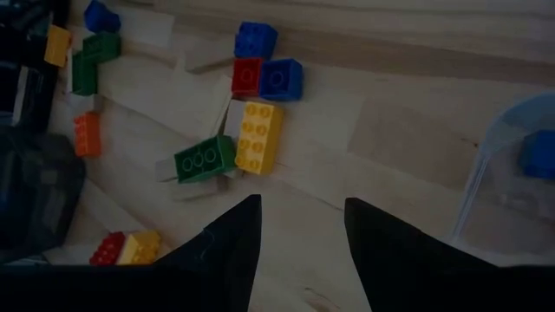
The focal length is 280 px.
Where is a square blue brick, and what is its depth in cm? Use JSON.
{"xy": [282, 72], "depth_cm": 24.4}
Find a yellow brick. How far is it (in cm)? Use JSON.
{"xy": [263, 115], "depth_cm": 25.3}
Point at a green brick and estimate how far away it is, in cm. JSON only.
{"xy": [205, 160], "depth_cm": 27.4}
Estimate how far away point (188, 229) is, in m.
0.33
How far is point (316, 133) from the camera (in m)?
0.25
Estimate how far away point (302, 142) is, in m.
0.26
